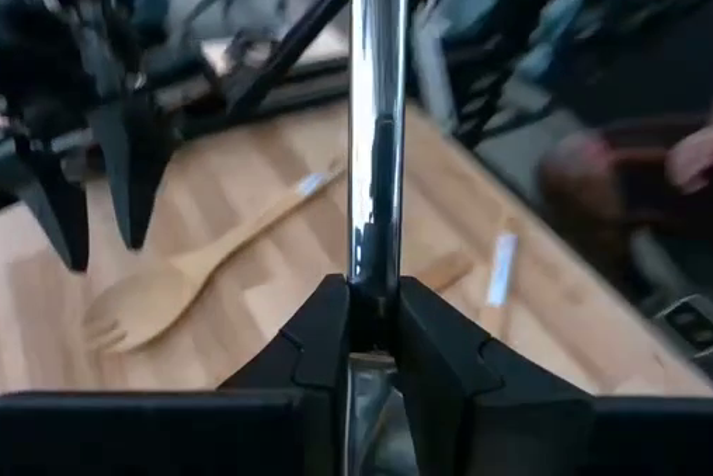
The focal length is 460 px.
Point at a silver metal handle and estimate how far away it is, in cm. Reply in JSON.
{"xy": [378, 28], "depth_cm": 9.3}
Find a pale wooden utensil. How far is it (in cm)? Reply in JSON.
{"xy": [138, 308], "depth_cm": 37.0}
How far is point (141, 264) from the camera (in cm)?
39.6
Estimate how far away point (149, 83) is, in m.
0.263
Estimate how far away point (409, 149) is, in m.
0.553
